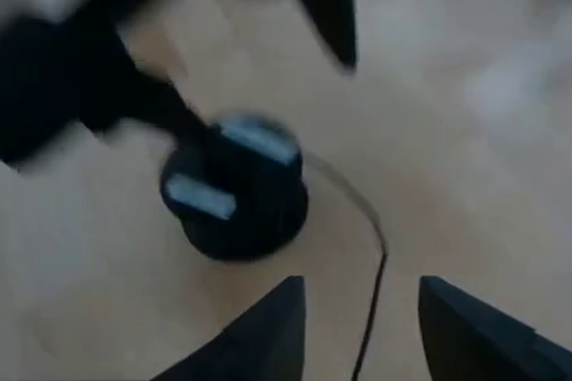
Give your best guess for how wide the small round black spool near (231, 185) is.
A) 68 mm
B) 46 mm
A) 68 mm

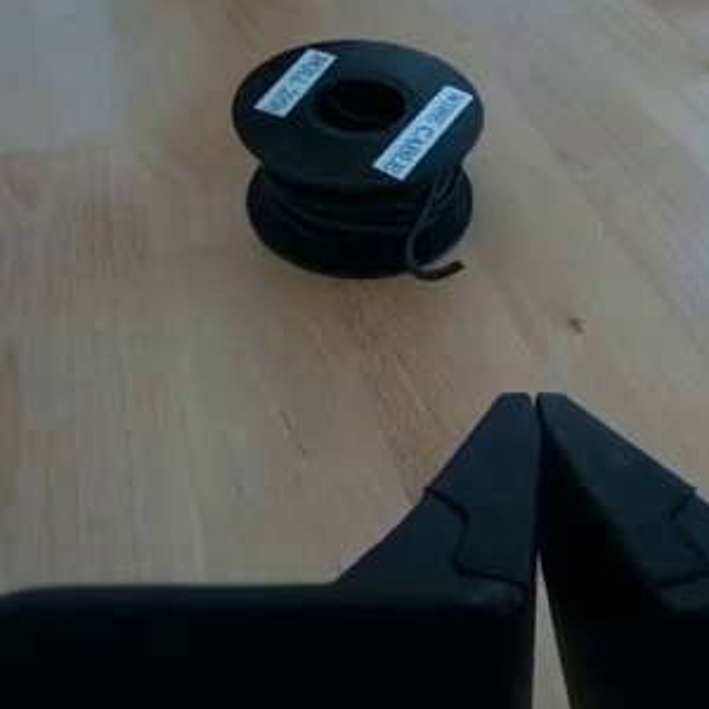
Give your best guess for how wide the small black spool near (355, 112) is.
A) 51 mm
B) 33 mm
A) 51 mm

